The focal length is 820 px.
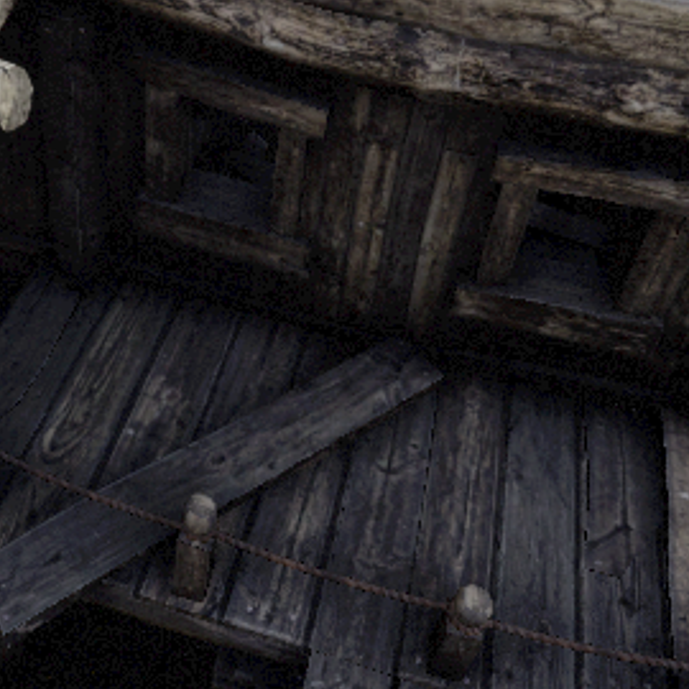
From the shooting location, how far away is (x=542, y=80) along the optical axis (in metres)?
4.61

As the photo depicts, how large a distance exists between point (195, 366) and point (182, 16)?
8.36 feet

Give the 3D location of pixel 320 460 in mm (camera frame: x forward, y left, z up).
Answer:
(5773, 200, -757)

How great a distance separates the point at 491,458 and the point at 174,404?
2.26 m

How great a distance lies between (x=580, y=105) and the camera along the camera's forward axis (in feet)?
15.4

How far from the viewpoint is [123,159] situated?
18.6 feet

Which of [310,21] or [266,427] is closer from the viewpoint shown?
[310,21]

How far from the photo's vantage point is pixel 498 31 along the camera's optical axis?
4.52m

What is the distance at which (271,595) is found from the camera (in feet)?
16.9

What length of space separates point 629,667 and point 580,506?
3.29 ft

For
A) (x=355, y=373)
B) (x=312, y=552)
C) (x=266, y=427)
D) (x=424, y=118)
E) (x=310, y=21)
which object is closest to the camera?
(x=310, y=21)

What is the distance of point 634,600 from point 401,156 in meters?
3.14

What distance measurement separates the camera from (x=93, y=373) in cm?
582

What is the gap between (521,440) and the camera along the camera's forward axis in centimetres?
621

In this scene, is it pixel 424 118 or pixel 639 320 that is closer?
pixel 424 118

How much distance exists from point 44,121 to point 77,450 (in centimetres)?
227

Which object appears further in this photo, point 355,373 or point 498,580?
point 355,373

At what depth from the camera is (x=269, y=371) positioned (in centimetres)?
614

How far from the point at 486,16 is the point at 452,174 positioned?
3.59 feet

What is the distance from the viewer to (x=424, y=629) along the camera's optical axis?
525 centimetres

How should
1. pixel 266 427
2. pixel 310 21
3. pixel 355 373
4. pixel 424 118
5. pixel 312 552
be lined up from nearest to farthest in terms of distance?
pixel 310 21 → pixel 424 118 → pixel 312 552 → pixel 266 427 → pixel 355 373

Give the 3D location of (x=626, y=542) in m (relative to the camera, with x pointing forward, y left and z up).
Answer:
(5.87, -1.80, -1.24)

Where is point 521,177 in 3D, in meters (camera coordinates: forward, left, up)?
(5.05, -1.05, 1.05)
